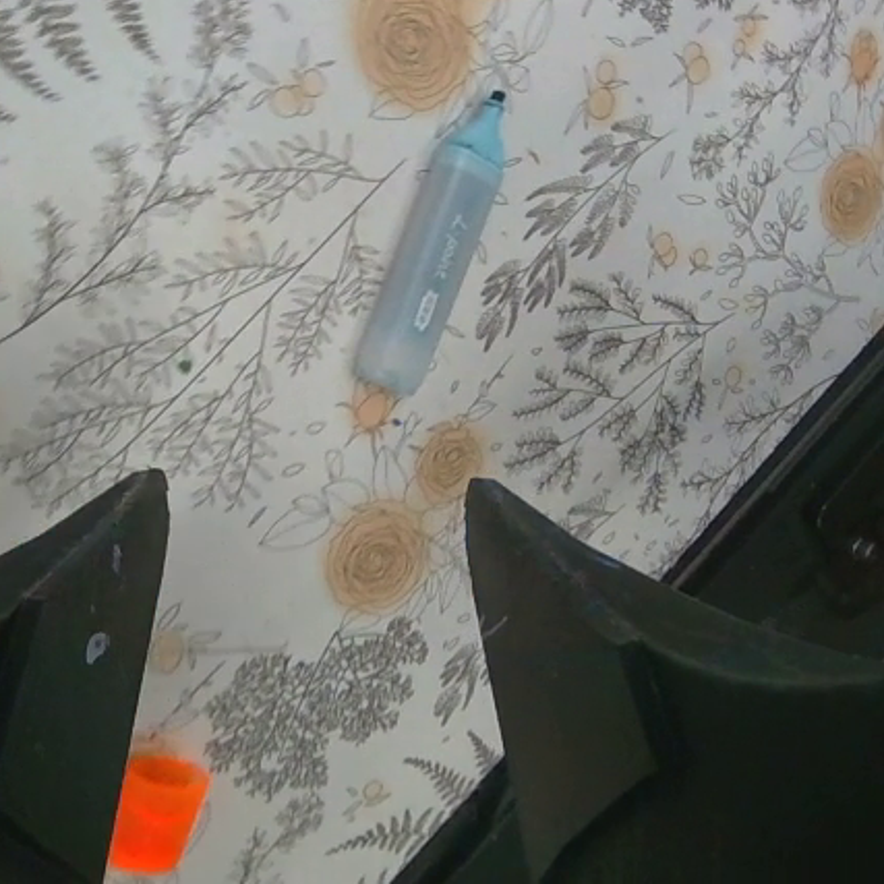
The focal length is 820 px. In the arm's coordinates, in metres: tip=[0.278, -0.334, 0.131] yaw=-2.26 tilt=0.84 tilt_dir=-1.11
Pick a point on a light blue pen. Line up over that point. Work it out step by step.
Light blue pen: at (454, 199)
Spot straight below the gripper: (170, 412)
Gap right in the picture ~ 0.086 m
Gap up in the picture ~ 0.066 m
Picture right, in the arm's axes = (cos(yaw), sin(yaw)) = (cos(-2.26), sin(-2.26)) = (-0.636, -0.772)
Picture up, in the arm's axes = (-sin(yaw), cos(yaw)) = (0.772, -0.636)
Move = gap right * picture right + gap up * picture up = 0.086 * (-0.636, -0.772) + 0.066 * (0.772, -0.636) = (-0.004, -0.108) m
Target = tip + move = (0.278, -0.334) + (-0.004, -0.108) = (0.274, -0.442) m
Distance to move = sqrt((-0.004)**2 + (-0.108)**2) = 0.108 m
Lined up to begin with (within 0.02 m)? 0.108 >= 0.02, so no
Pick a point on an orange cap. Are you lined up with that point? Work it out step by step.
Orange cap: at (164, 789)
Spot straight below the gripper: (170, 412)
Gap right in the picture ~ -0.006 m
Gap up in the picture ~ -0.118 m
Picture right, in the arm's axes = (cos(yaw), sin(yaw)) = (cos(-2.26), sin(-2.26)) = (-0.636, -0.772)
Picture up, in the arm's axes = (-sin(yaw), cos(yaw)) = (0.772, -0.636)
Move = gap right * picture right + gap up * picture up = -0.006 * (-0.636, -0.772) + (-0.118) * (0.772, -0.636) = (-0.087, 0.080) m
Target = tip + move = (0.278, -0.334) + (-0.087, 0.080) = (0.191, -0.254) m
Distance to move = sqrt((-0.087)**2 + 0.080**2) = 0.118 m
Lined up (within 0.02 m)? 0.118 >= 0.02, so no
